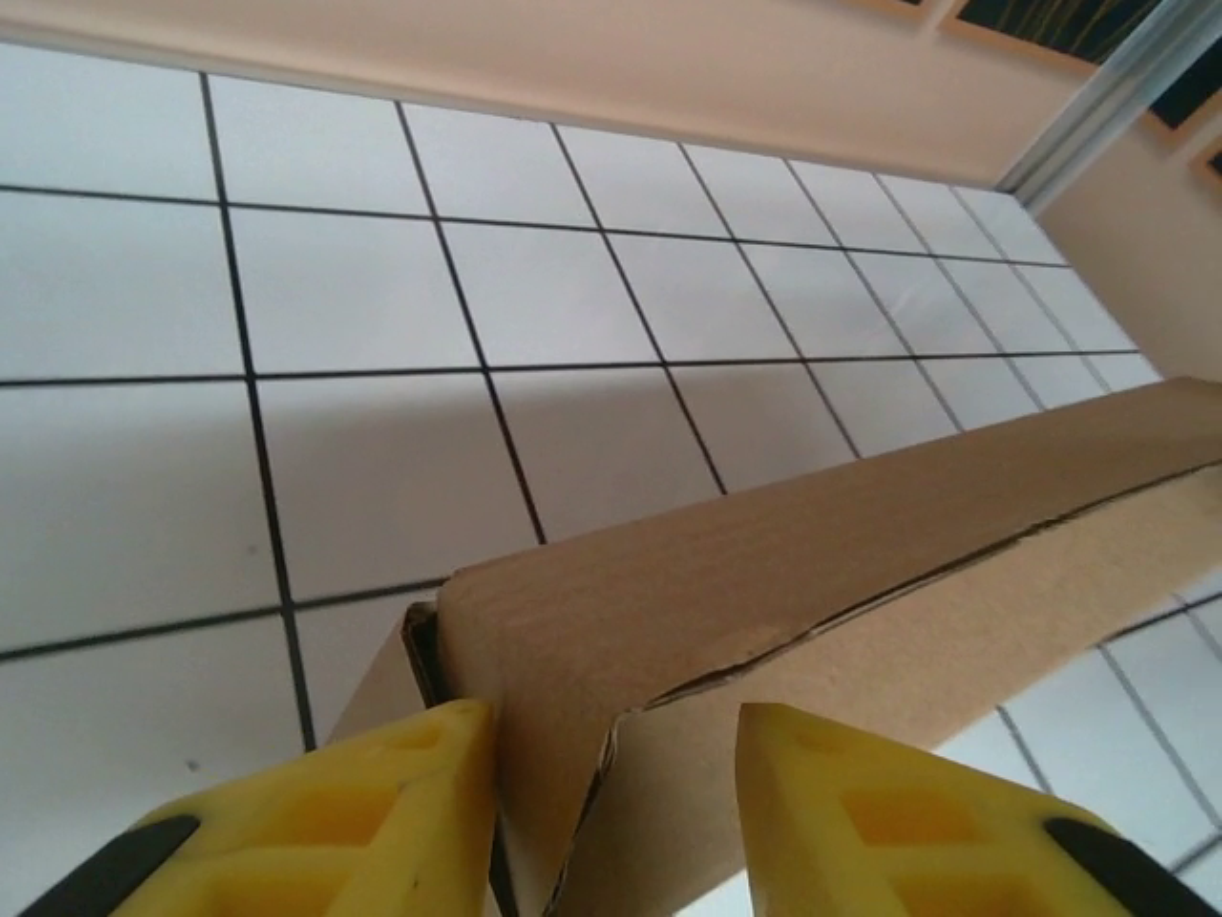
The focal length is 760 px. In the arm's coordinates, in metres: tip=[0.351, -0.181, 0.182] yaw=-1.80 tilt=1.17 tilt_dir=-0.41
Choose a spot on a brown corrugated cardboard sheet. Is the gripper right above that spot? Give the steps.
Brown corrugated cardboard sheet: pixel (745, 612)
Spot straight below the gripper: (618, 737)
Gap right in the image ≈ 0.015 m
Gap up in the image ≈ 0.016 m
Image right, in the arm's axes = (cos(yaw), sin(yaw)) = (cos(-1.80), sin(-1.80)) = (-0.227, -0.974)
Image up, in the arm's axes = (-sin(yaw), cos(yaw)) = (0.974, -0.227)
Move = gap right × image right + gap up × image up = 0.015 × (-0.227, -0.974) + 0.016 × (0.974, -0.227) = (0.012, -0.018) m
New position = tip + move = (0.351, -0.181) + (0.012, -0.018) = (0.363, -0.199) m
Length of the move = √(0.012² + (-0.018)²) = 0.022 m
Lined up (within 0.02 m)? 0.022 ≥ 0.02, so no
